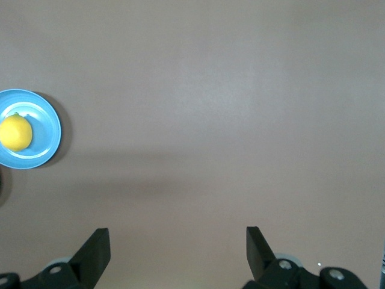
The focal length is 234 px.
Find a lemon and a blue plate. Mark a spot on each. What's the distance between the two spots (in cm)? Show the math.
Lemon: at (15, 133), depth ≈ 54.1 cm
Blue plate: at (48, 141), depth ≈ 59.9 cm
Difference across the image ≈ 4.5 cm
Depth difference = 59.9 − 54.1 = 5.8 cm
Straight-line distance = √(difference across the image² + depth difference²) = √(4.5² + 5.8²) = 7.3 cm
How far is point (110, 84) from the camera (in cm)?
59.2
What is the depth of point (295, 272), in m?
0.098
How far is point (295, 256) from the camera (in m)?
0.663
